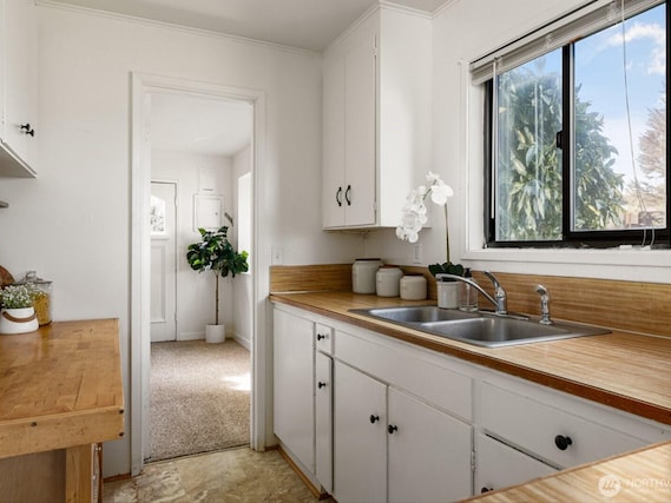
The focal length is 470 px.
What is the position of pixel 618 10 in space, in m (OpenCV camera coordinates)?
(0.98, -0.84, 1.63)

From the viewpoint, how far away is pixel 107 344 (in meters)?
1.77

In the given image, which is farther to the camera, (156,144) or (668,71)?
(156,144)

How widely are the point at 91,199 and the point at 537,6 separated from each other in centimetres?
230

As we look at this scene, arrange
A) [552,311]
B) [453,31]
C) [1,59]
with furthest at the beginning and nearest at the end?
[453,31], [552,311], [1,59]

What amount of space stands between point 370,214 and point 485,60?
91 centimetres

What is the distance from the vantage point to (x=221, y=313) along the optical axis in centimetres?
612

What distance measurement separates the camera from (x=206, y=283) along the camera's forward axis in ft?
19.9

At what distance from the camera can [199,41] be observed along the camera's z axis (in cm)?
270

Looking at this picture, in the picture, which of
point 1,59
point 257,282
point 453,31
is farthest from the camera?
point 257,282

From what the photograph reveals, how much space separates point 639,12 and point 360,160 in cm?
134

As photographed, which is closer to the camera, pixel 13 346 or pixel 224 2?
pixel 13 346

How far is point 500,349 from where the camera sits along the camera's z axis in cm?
129

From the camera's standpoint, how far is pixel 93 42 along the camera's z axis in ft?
8.06

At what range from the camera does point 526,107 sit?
7.04 ft

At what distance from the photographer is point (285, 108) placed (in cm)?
292

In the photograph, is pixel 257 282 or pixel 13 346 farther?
pixel 257 282

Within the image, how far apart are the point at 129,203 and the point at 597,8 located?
2.31 m

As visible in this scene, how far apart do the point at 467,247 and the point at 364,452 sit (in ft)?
3.47

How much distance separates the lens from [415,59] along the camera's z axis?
2.47 metres

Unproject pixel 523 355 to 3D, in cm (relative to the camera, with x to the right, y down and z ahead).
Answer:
(49, 27, 122)

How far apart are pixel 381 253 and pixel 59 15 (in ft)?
7.17

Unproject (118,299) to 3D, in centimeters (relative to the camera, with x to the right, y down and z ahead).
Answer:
(-117, 26, 251)
